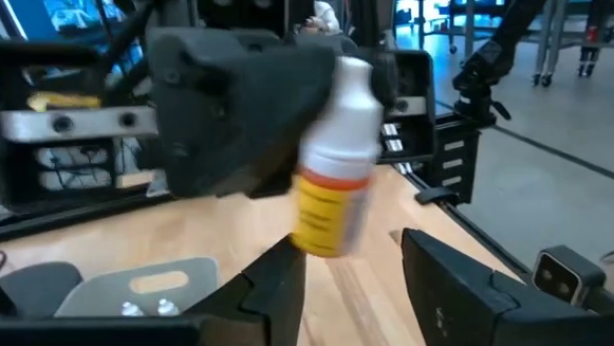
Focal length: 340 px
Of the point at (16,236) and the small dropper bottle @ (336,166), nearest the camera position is the small dropper bottle @ (336,166).
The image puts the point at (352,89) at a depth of 76 millimetres.
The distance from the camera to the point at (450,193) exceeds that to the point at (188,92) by 394 millimetres.
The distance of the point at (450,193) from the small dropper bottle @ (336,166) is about 481 millimetres.
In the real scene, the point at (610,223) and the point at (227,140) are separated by 1995 millimetres, point to point.
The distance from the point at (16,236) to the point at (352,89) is 743 millimetres.
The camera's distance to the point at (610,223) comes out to 1491 millimetres.
